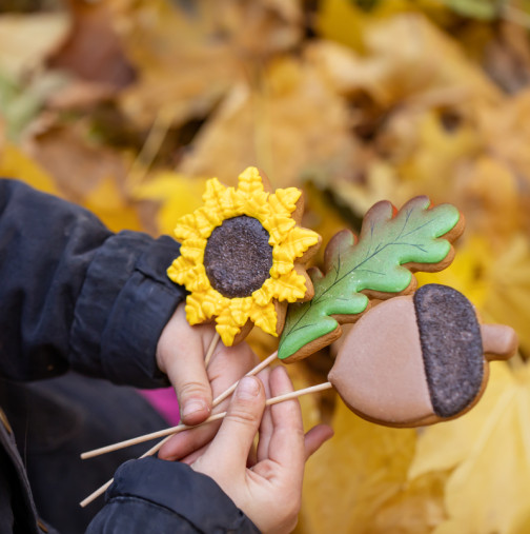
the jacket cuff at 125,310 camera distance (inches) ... 18.9
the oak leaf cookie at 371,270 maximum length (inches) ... 4.1
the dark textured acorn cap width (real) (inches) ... 1.0
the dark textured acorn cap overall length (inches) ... 2.2
